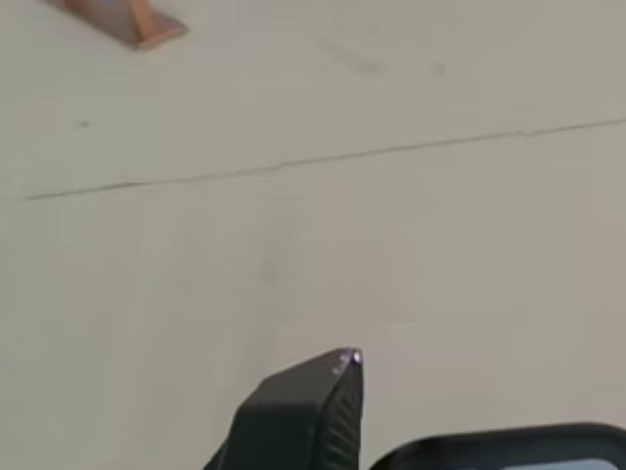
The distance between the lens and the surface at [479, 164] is 11.9 inches.
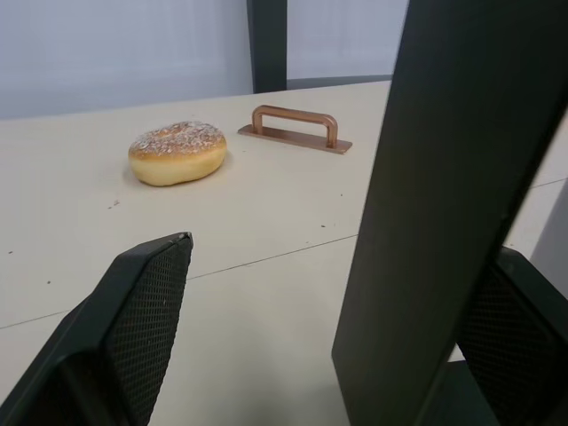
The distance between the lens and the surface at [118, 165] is 13.9 inches.
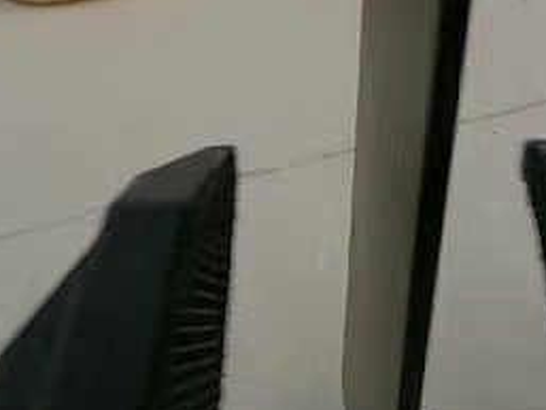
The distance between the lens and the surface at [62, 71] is 10.8 inches.
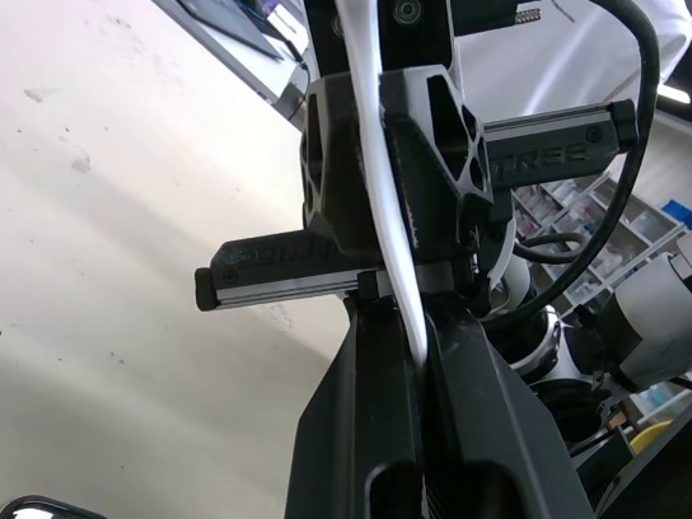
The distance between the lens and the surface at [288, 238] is 5.2 inches.
